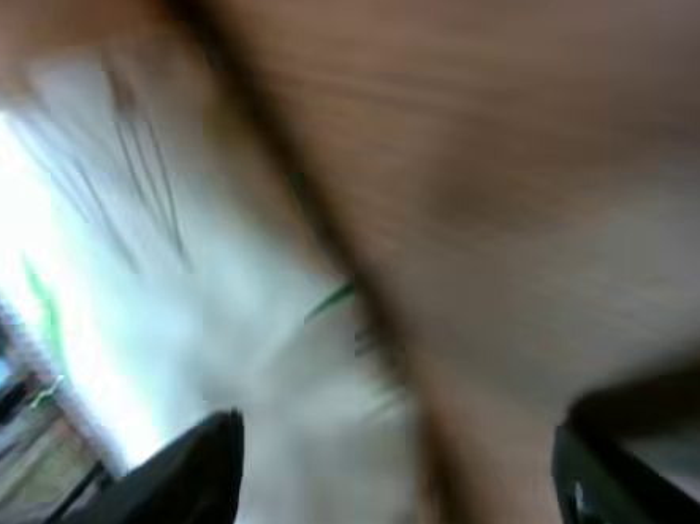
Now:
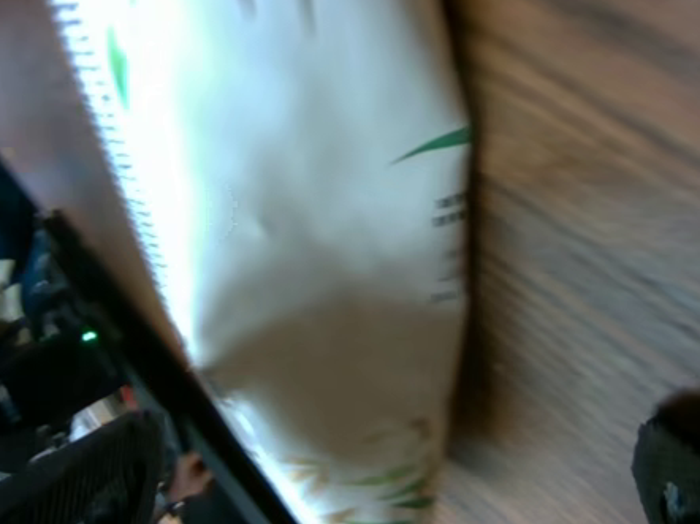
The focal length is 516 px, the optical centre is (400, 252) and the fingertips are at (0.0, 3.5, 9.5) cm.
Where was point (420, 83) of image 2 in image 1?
[292, 266]
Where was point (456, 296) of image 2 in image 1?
[397, 406]
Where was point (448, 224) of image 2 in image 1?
[367, 352]
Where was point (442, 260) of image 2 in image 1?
[372, 381]
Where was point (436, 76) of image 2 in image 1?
[305, 257]
